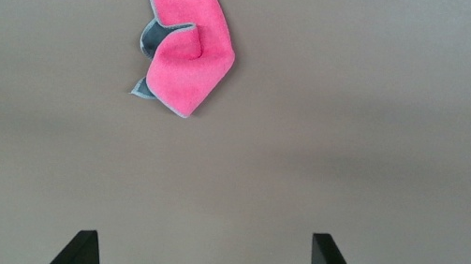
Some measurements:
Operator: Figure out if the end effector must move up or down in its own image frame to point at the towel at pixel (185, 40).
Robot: up
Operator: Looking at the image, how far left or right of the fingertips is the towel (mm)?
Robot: left 54
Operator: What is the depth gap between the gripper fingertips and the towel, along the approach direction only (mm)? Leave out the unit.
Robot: 381
